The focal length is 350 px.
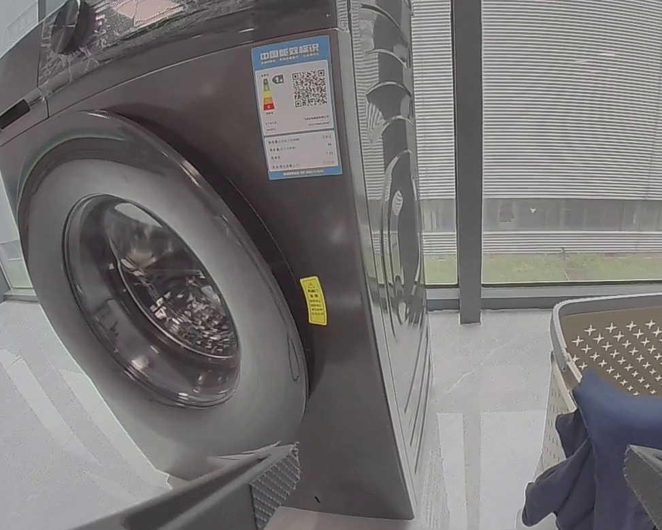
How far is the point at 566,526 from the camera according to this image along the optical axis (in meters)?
0.335

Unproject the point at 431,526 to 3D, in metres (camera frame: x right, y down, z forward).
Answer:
(0.143, 0.459, 0.515)

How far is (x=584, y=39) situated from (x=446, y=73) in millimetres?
410

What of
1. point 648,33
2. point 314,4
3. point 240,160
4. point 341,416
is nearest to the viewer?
point 314,4

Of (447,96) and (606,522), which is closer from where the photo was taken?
(606,522)

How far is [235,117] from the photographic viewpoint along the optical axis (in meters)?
0.296

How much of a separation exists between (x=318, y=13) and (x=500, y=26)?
0.833 m

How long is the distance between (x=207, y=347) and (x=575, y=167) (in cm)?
103.5

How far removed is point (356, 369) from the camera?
379 millimetres

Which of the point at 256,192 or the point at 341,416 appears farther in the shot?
the point at 341,416

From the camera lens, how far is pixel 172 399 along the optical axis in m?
0.519

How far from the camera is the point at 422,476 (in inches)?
24.08

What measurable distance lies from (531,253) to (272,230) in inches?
38.13

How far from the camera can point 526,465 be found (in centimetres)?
55.7

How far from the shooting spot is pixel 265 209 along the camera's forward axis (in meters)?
0.325

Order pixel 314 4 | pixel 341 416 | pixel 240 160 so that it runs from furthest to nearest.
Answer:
pixel 341 416 > pixel 240 160 > pixel 314 4

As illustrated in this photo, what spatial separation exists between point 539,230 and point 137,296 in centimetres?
104.9

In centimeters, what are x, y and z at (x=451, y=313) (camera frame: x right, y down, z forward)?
(37.8, 15.7, 108.6)

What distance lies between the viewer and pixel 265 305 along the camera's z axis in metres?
0.327

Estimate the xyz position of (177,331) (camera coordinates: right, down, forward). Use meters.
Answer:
(-0.251, 0.104, 0.581)

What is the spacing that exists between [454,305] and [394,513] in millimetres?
704

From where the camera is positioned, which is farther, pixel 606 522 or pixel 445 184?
pixel 445 184

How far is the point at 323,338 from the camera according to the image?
0.371 metres
